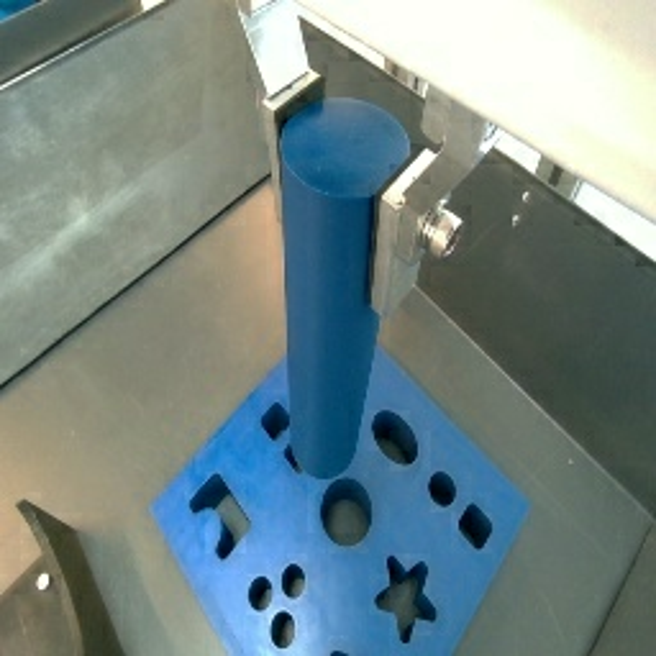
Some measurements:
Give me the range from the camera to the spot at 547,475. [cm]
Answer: ~38.4 centimetres
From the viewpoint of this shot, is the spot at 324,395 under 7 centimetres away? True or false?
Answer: false
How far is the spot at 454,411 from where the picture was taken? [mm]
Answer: ~416 millimetres
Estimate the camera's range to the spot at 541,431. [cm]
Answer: ~40.3 centimetres
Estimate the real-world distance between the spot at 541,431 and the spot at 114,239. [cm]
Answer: ~52.0 centimetres
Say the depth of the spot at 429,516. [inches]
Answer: ~12.9 inches
